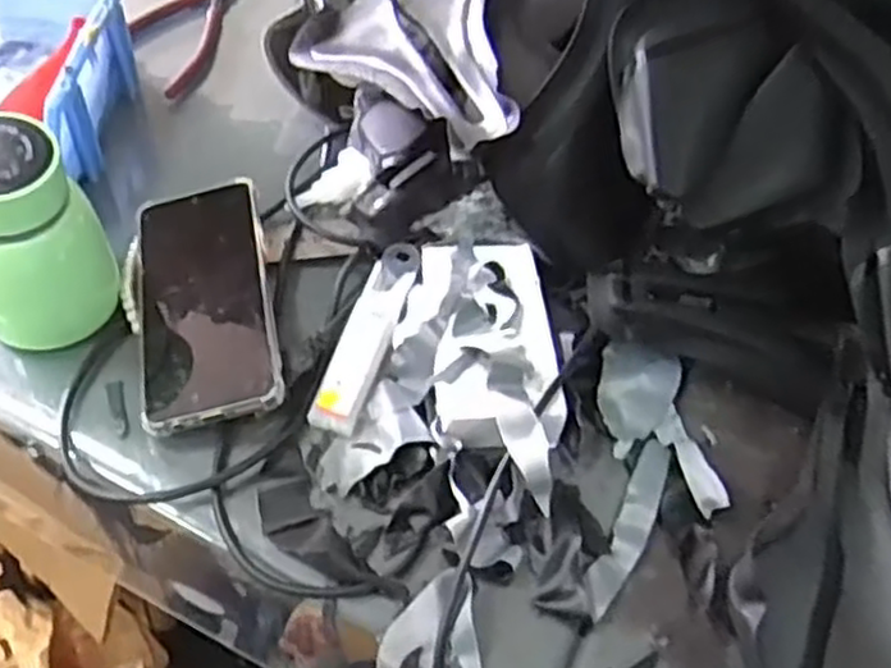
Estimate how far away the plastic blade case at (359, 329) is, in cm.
50.6
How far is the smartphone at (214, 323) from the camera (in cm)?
51.0
